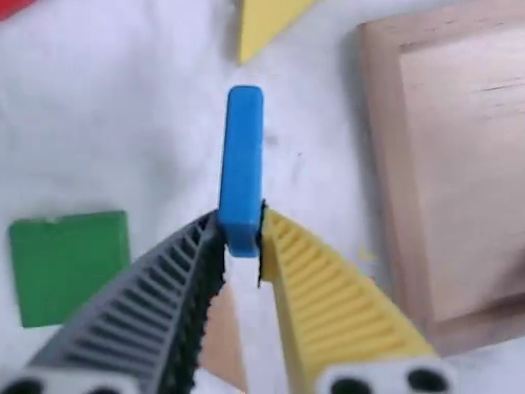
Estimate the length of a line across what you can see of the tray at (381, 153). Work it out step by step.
Actual size ≈ 11.8 cm
Edges: (473, 2), (523, 334)
Size in the image = sqrt((523 - 473)^2 + (334 - 2)^2) = 336 px
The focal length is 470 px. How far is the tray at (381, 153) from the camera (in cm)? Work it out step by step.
Distance = focal length * actual size / size in the image = 470 * 11.8 / 336 = 16.5 cm
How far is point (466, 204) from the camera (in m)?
0.17
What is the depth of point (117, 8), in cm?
14.6
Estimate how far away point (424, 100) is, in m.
0.16
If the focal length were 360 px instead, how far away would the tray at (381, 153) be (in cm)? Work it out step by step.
Distance = focal length * actual size / size in the image = 360 * 11.8 / 336 = 12.6 cm
